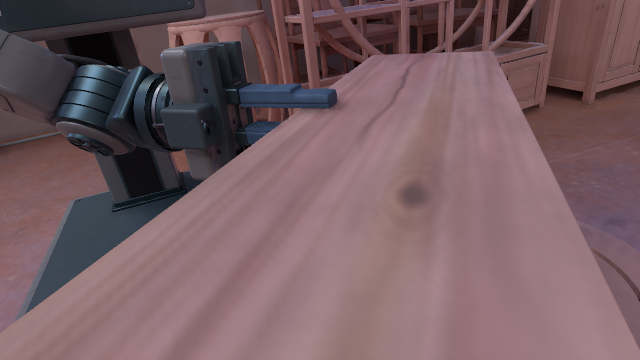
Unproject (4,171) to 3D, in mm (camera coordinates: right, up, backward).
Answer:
(-1722, 46, -2015)

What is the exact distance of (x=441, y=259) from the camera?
4.31 inches

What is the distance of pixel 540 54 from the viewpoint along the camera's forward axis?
5.852ft

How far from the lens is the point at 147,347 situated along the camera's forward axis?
89mm

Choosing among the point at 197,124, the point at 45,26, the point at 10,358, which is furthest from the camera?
the point at 45,26

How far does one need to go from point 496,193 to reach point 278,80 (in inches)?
80.17

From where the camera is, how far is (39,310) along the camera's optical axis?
0.103 meters

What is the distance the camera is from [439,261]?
4.28 inches

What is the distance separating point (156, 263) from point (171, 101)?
21.2 centimetres

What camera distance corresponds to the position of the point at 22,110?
0.330 m

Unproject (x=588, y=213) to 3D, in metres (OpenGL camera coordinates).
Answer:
(0.800, -0.100, -1.100)

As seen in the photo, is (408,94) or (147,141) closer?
(408,94)

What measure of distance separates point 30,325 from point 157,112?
0.228 metres

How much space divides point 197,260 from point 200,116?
0.176m

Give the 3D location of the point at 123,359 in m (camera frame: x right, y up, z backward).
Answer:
(-0.046, -0.042, -0.086)

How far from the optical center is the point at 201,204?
152 mm

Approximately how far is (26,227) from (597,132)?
93.05 inches

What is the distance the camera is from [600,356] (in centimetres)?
7.8

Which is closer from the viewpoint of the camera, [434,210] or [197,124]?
[434,210]

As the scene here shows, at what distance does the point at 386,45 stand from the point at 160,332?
9.244 ft

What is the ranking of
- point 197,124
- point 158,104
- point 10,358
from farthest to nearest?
point 158,104 → point 197,124 → point 10,358

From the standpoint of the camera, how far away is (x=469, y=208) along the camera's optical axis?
5.26 inches

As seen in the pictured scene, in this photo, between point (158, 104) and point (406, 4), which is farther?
point (406, 4)
